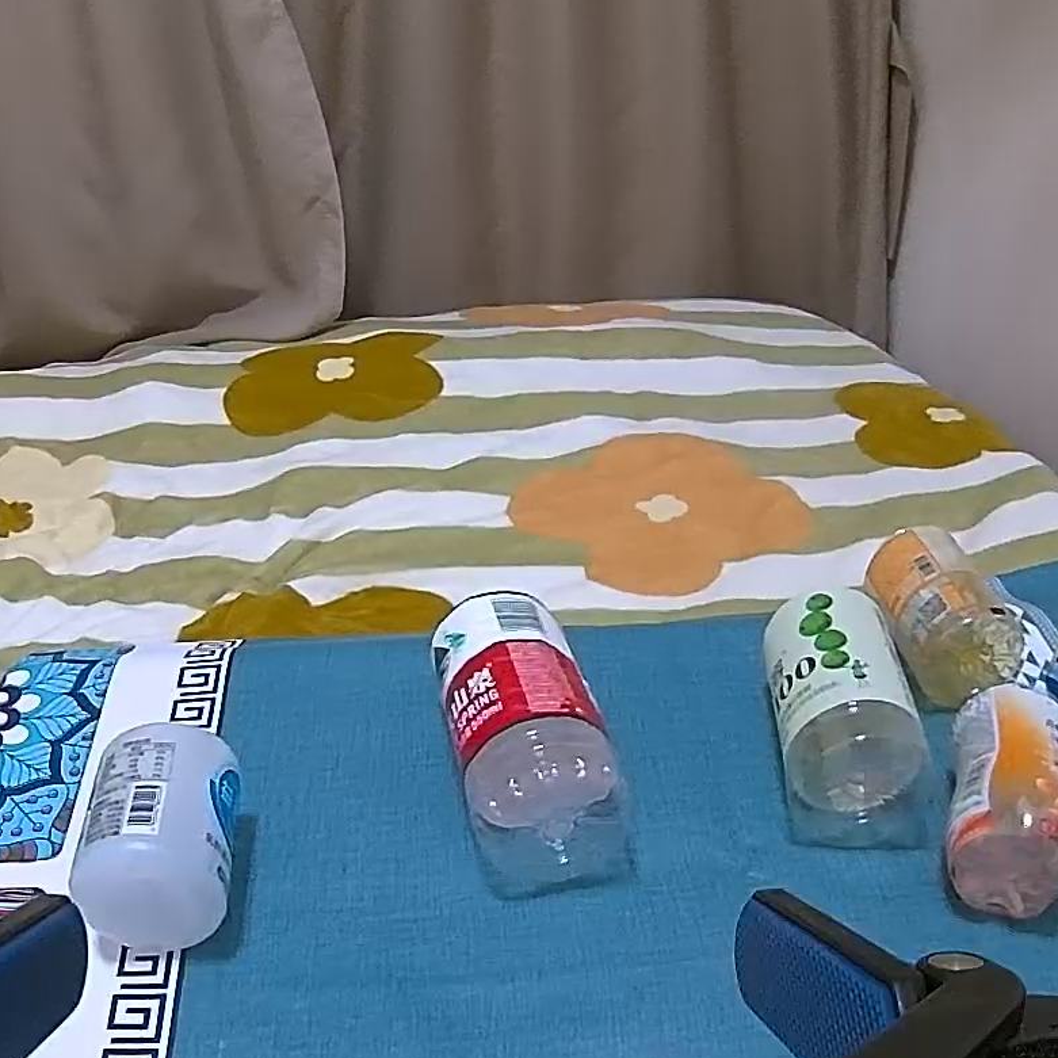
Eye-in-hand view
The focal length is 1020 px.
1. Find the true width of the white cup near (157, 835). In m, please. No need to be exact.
About 0.06 m.
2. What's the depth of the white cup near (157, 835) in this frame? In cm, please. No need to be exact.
About 35 cm from the camera.
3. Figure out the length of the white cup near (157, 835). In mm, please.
I'd guess 90 mm.
